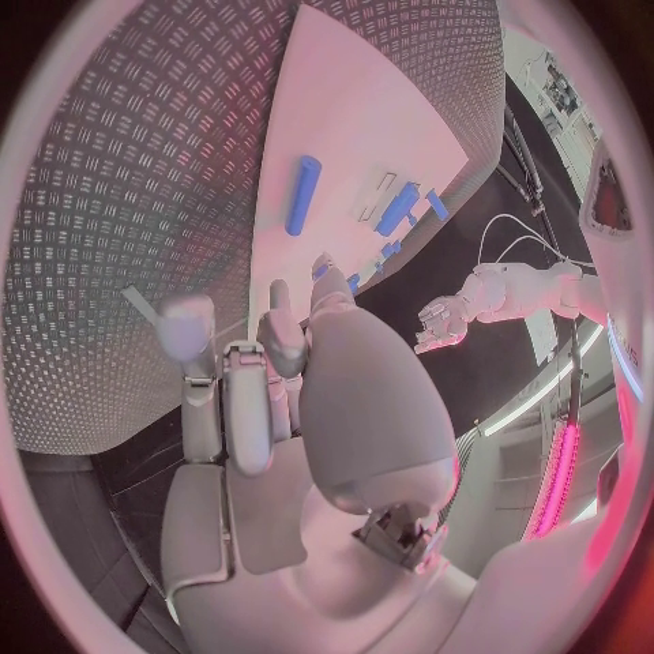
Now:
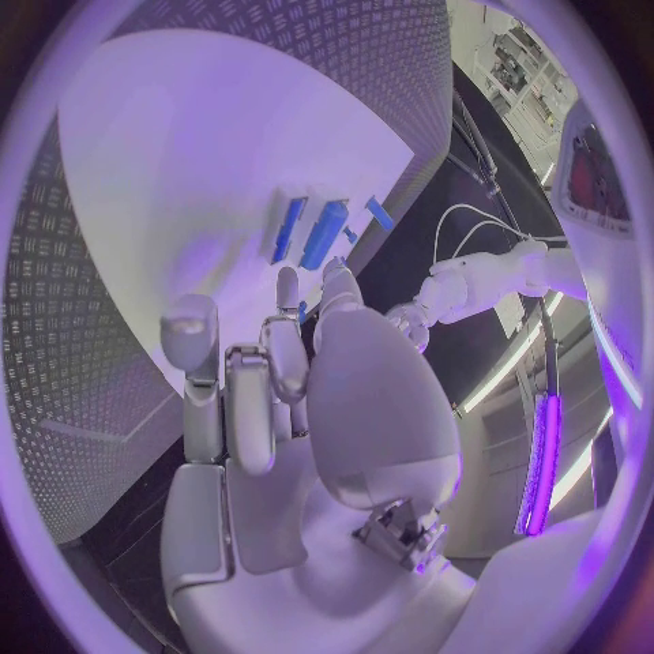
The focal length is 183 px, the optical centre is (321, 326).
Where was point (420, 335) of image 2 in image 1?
[459, 327]
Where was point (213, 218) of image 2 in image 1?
[341, 164]
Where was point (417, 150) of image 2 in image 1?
[470, 155]
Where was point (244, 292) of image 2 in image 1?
[332, 236]
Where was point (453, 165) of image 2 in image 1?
[501, 177]
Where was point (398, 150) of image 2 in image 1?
[454, 150]
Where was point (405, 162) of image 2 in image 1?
[460, 164]
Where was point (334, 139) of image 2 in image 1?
[418, 136]
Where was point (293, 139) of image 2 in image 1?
[397, 129]
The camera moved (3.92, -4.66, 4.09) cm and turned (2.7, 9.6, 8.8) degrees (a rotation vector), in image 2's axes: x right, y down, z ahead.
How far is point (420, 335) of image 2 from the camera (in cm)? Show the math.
In image 1: (459, 327)
Lens distortion: too large to triangulate
Depth ~ 34.0 cm
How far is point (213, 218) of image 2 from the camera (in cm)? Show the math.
In image 1: (341, 164)
Lens distortion: too large to triangulate
Depth ~ 8.4 cm
